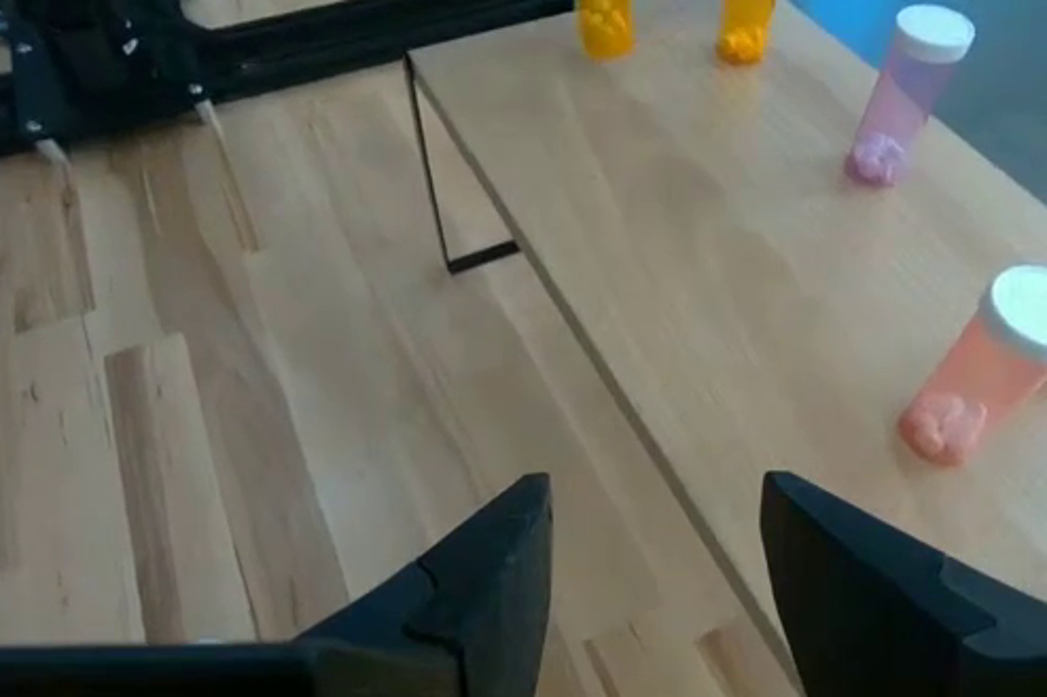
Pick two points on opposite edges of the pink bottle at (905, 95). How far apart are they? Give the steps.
Physical size ≈ 2.2 cm
Edge pixels: (875, 84), (933, 105)
Size in the image = √((933 - 875)² + (105 - 84)²) = 62 px
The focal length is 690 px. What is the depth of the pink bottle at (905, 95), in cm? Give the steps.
Depth = focal length · physical size / size in the image = 690 · 2.2 / 62 = 24.5 cm
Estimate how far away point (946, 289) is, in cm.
24.9
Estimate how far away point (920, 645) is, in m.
0.063
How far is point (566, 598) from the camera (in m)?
0.330
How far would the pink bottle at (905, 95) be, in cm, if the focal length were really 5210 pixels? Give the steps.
Depth = focal length · physical size / size in the image = 5210 · 2.2 / 62 = 184.9 cm
